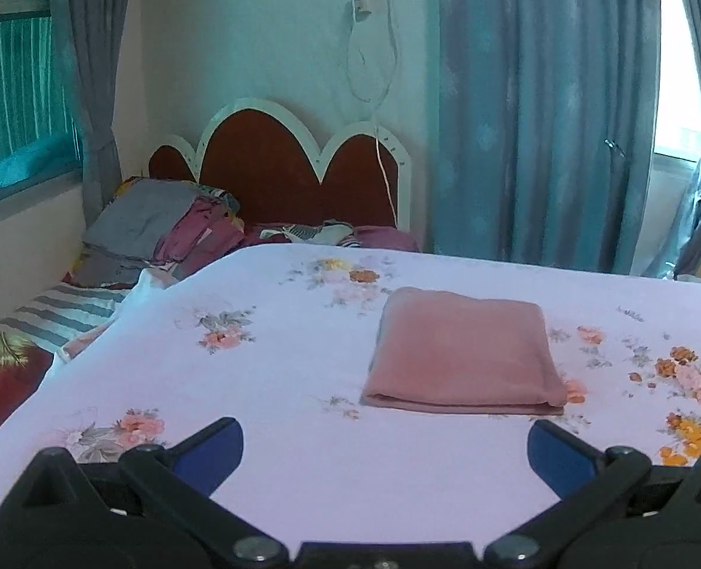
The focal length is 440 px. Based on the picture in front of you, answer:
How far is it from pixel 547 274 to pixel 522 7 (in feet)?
3.57

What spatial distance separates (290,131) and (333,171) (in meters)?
0.25

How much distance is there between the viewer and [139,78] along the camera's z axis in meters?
1.80

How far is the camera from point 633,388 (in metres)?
0.47

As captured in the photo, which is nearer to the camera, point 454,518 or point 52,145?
point 454,518

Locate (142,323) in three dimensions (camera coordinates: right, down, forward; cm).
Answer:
(-33.1, 5.6, 63.8)

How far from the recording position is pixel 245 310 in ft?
2.20

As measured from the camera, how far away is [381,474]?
0.37 m

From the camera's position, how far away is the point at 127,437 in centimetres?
40.9

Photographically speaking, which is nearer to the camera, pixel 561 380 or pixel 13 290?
pixel 561 380

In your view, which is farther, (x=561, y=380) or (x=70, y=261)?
(x=70, y=261)

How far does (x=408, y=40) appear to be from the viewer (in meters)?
1.50

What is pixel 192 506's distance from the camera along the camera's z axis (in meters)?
0.07

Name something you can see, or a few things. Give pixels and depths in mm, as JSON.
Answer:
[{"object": "red scalloped headboard", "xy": [292, 179], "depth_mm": 1785}, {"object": "pink cloth", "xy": [463, 355], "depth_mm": 534}, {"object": "floral bed sheet", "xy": [280, 379], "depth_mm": 503}]

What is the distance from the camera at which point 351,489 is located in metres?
0.35

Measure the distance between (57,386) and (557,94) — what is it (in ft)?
5.40

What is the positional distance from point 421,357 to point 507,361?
0.361 ft

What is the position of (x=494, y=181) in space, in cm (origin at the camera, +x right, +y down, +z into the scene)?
(52.5, -38.6, 153.4)
